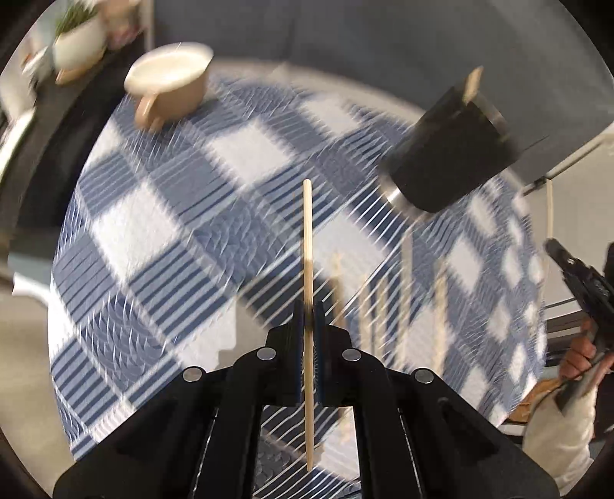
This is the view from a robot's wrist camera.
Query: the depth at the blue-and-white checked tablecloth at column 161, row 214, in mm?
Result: The distance from the camera to the blue-and-white checked tablecloth at column 161, row 214 is 193 millimetres.
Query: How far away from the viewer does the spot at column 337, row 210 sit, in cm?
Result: The spot at column 337, row 210 sits 25.6 centimetres from the camera.
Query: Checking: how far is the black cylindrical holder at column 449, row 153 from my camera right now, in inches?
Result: In this image, the depth of the black cylindrical holder at column 449, row 153 is roughly 7.8 inches.
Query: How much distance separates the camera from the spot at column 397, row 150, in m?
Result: The estimated depth of the spot at column 397, row 150 from the camera is 0.267 metres.
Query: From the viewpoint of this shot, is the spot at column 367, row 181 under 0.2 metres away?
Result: nope
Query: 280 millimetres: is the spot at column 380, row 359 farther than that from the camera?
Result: nope
